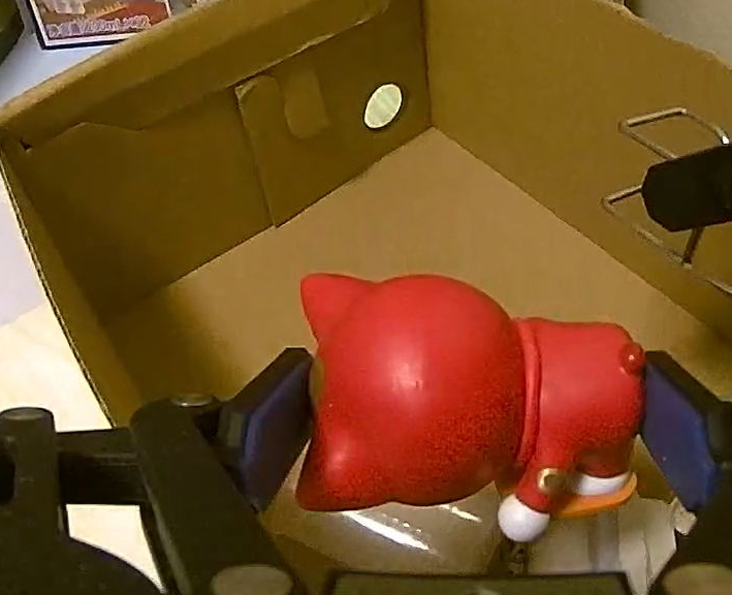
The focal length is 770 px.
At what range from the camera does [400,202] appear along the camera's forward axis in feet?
1.259

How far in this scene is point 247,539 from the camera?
0.074 metres

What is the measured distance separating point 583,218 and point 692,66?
0.119 metres

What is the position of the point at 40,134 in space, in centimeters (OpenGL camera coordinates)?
(-12.7, 5.8, -27.6)

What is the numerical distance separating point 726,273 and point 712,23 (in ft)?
2.004

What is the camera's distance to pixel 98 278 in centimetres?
33.9

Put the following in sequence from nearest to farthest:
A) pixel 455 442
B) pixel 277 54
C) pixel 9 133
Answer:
pixel 455 442, pixel 9 133, pixel 277 54

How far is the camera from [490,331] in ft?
0.441

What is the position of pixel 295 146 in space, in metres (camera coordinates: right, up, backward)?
(-0.034, 0.071, -0.360)

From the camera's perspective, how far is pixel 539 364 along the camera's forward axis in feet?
0.451

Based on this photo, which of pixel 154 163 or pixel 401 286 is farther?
pixel 154 163

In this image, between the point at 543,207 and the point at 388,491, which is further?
the point at 543,207

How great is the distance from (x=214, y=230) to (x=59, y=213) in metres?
0.081

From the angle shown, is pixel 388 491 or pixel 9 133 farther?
pixel 9 133

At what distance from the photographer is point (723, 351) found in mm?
304

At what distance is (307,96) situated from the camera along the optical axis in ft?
1.124

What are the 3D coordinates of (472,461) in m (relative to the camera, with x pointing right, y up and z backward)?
(0.018, -0.029, -0.132)

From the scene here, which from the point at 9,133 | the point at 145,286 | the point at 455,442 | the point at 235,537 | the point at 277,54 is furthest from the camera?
the point at 145,286

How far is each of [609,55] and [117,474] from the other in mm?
240

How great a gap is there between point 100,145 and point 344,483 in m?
0.213

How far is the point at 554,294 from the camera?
338 millimetres

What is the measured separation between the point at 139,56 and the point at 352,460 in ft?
0.686

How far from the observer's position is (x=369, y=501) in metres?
0.138
